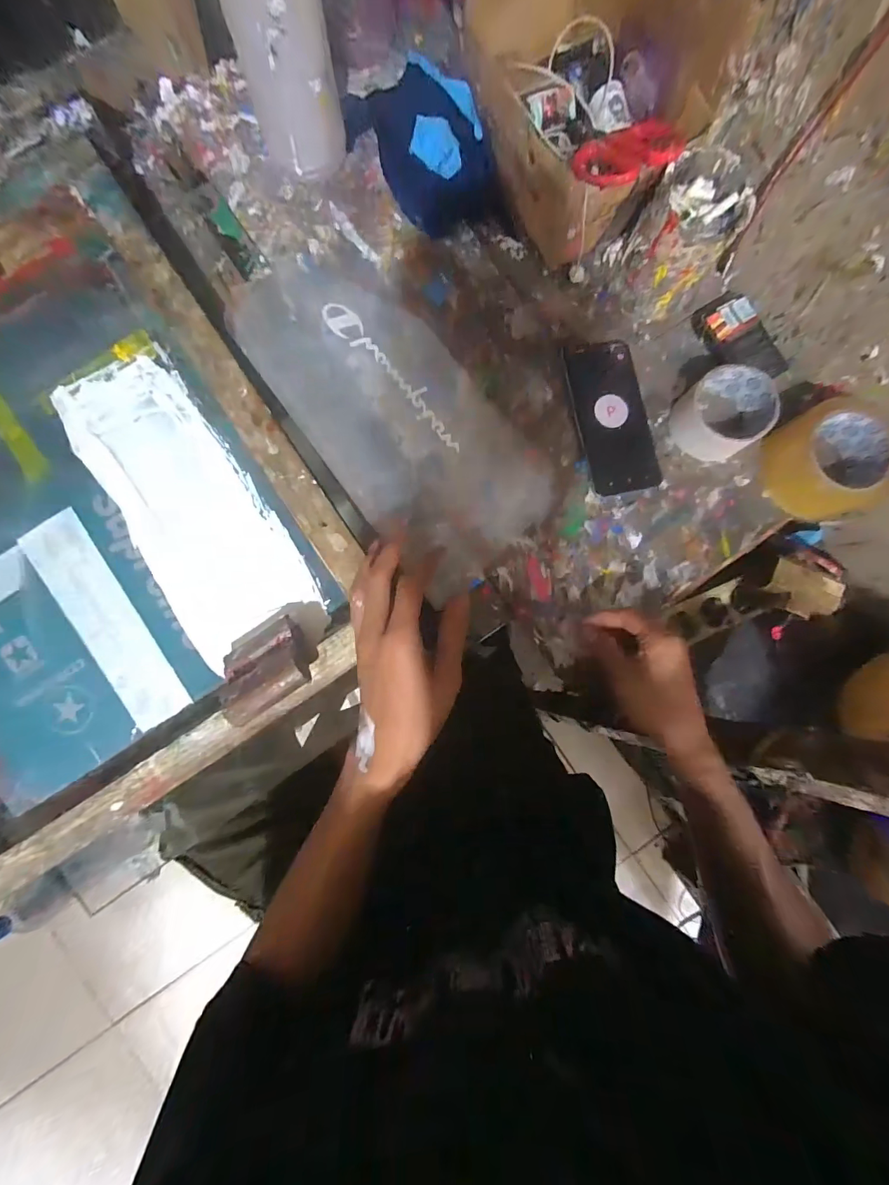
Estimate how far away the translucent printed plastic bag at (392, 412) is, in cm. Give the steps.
Opposite edges: (272, 270), (504, 552)
True span across the view ≈ 36.8 cm
Apparent span = sqrt((504 - 272)^2 + (552 - 270)^2) = 365 px
Focal length ≈ 430 px
Depth = focal length * true span / apparent span = 430 * 36.8 / 365 = 43.4 cm
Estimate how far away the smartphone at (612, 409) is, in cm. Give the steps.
Opposite edges: (592, 344), (630, 493)
True span across the view ≈ 16.2 cm
Apparent span = sqrt((630 - 592)^2 + (493 - 344)^2) = 154 px
Depth = focal length * true span / apparent span = 430 * 16.2 / 154 = 45.2 cm
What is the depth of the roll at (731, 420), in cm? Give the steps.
Opposite edges: (668, 414), (780, 414)
True span across the view ≈ 11.2 cm
Apparent span = 780 - 668 = 112 px
Depth = focal length * true span / apparent span = 430 * 11.2 / 112 = 43.0 cm
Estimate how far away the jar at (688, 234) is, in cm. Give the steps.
Opposite edges: (741, 160), (633, 313)
True span across the view ≈ 18.4 cm
Apparent span = sqrt((741 - 633)^2 + (313 - 160)^2) = 187 px
Depth = focal length * true span / apparent span = 430 * 18.4 / 187 = 42.3 cm
